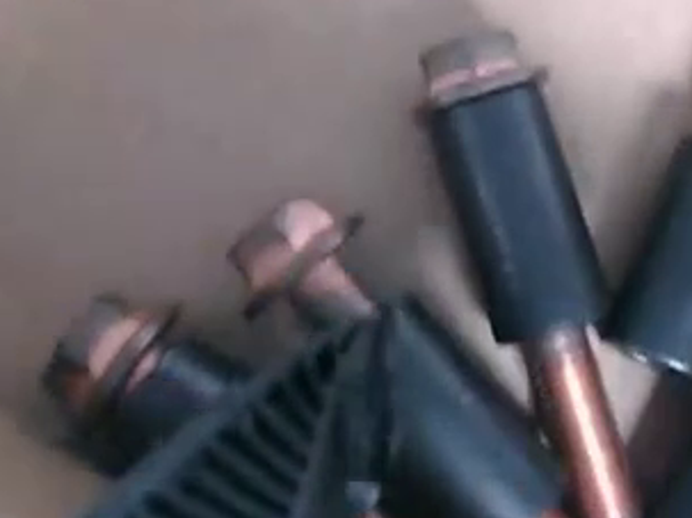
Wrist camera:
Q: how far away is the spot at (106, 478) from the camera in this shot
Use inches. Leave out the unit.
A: 6.1
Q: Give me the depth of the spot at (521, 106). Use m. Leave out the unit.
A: 0.145
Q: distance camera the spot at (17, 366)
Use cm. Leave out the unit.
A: 16.0
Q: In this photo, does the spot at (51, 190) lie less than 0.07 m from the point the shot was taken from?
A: Nope
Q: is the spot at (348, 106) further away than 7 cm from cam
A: Yep
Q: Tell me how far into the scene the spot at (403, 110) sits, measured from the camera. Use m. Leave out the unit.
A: 0.163
